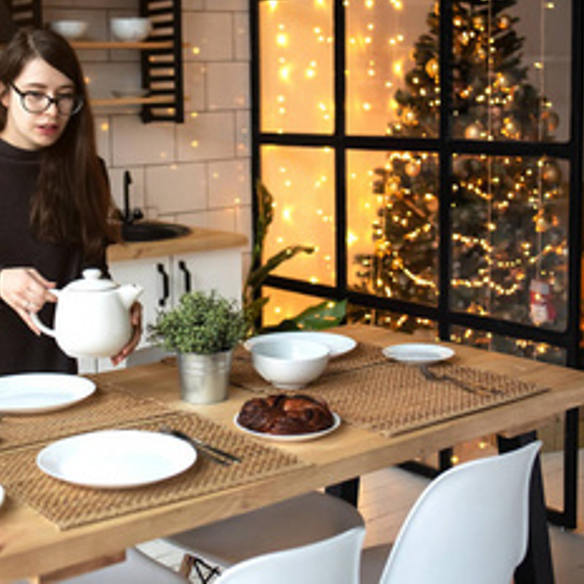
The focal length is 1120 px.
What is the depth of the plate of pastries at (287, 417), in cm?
179.9
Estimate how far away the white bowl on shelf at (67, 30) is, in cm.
378.3
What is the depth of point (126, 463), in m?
1.661
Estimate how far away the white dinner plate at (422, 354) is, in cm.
227.7
